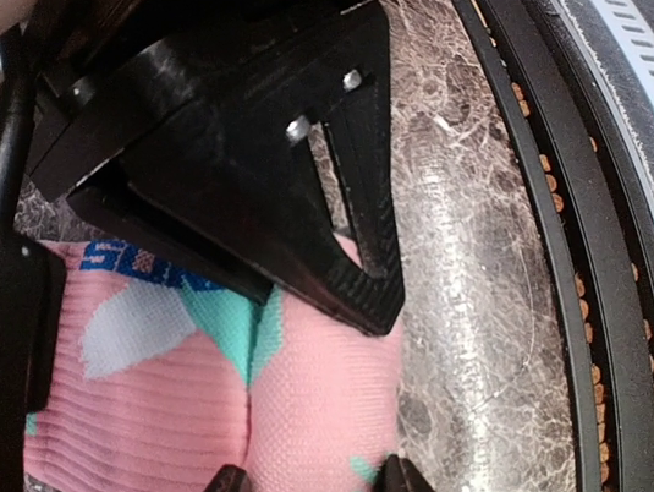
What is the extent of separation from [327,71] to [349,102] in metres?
0.016

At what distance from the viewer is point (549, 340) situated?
12.9 cm

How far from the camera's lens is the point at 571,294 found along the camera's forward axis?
134 mm

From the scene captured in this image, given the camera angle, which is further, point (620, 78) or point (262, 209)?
point (620, 78)

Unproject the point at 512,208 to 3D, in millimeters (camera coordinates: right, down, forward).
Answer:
(69, -14, 145)

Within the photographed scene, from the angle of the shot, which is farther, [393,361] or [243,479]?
[393,361]

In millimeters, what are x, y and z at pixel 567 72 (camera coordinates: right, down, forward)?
(116, -83, 168)

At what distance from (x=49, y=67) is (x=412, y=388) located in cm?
12.6

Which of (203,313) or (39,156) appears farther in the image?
(203,313)

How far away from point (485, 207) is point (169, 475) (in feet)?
0.442

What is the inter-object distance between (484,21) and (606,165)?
0.091 m

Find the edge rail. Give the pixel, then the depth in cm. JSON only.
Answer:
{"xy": [600, 206], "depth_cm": 14.4}

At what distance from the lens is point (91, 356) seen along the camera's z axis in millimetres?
107

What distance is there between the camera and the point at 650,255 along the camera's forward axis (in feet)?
0.447

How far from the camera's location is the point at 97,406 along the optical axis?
0.333ft

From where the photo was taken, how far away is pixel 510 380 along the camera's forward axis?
0.126 metres

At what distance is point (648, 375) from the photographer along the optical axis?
12.2 centimetres

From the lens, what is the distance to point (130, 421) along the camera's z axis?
0.099 meters
